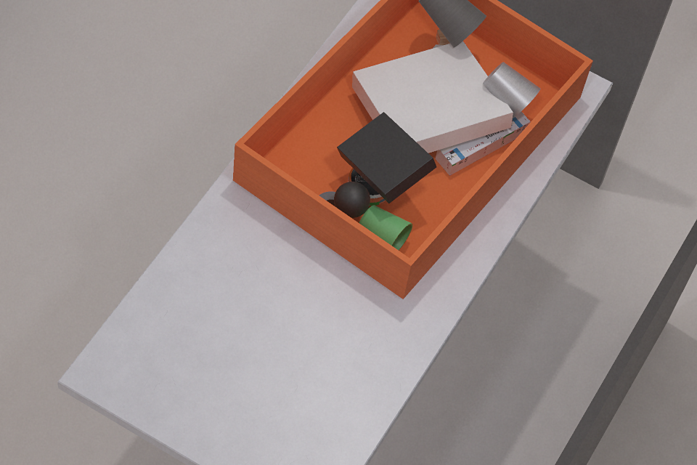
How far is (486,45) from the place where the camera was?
3.465m

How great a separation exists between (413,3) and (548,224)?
0.825m

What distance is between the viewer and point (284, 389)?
302.4 centimetres

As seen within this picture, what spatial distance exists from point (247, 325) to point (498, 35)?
813mm

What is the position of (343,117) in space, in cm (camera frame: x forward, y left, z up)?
(334.0, 0.9, 22.3)

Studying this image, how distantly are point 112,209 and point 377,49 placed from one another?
2.932ft

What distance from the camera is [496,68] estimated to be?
10.801 ft

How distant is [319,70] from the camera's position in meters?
3.255

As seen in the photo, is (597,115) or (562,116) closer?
(562,116)

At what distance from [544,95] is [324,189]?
50.2 cm

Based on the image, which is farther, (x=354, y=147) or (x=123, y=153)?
(x=123, y=153)

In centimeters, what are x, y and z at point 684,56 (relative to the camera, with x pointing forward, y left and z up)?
(440.4, -85.8, 45.0)

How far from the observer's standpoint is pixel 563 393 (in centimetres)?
386.2

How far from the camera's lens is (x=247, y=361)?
304.7cm

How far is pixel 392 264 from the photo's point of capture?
3.077m

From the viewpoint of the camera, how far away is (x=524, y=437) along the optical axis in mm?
3796

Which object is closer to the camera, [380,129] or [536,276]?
[380,129]
